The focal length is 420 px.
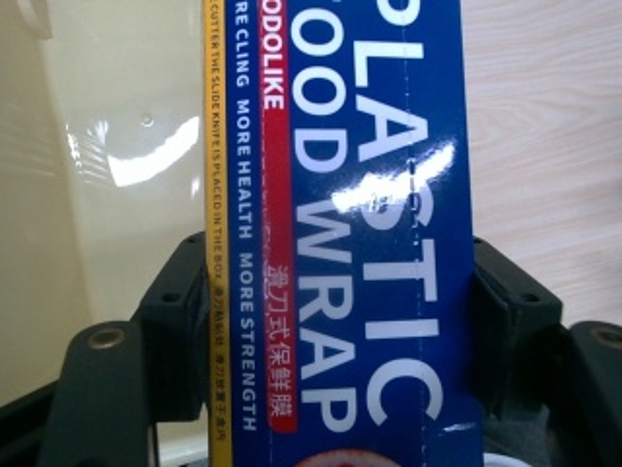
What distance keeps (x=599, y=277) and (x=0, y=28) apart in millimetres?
570

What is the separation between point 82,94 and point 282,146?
30.9 cm

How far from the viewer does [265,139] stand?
8.3 centimetres

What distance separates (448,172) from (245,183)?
0.134 ft

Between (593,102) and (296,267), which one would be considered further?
(593,102)

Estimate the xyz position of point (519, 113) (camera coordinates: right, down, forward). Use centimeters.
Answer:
(20.3, -11.7, 42.1)

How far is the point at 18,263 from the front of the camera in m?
0.232

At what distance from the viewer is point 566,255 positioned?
1.460 feet

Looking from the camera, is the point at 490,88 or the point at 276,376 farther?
the point at 490,88

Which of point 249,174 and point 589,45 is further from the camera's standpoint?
point 589,45

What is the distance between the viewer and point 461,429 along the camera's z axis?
0.272 feet

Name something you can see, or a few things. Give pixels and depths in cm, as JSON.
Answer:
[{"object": "plastic wrap box", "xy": [352, 224], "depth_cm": 8.3}]

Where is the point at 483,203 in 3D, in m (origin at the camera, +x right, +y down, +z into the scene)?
(0.166, -0.029, 0.417)

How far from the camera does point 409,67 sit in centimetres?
8.7

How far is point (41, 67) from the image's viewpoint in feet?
1.009

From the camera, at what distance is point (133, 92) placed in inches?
12.96

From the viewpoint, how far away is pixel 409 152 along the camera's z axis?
0.086m

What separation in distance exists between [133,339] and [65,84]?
0.329 m
